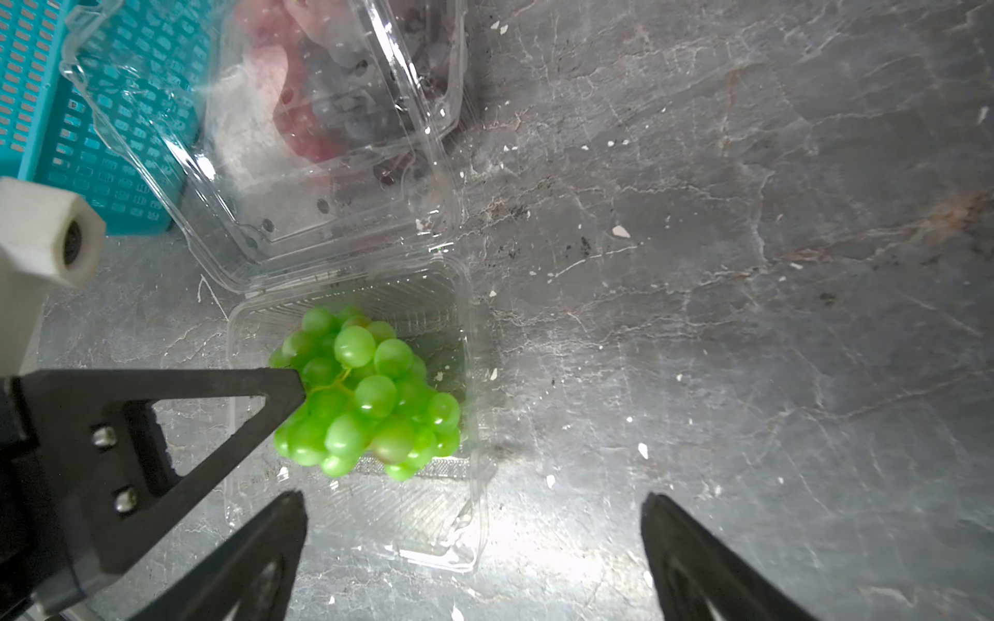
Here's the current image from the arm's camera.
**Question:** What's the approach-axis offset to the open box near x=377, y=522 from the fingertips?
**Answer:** ~8.6 cm

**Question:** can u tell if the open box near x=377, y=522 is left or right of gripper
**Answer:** left

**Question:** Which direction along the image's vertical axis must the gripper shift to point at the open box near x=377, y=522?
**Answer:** down

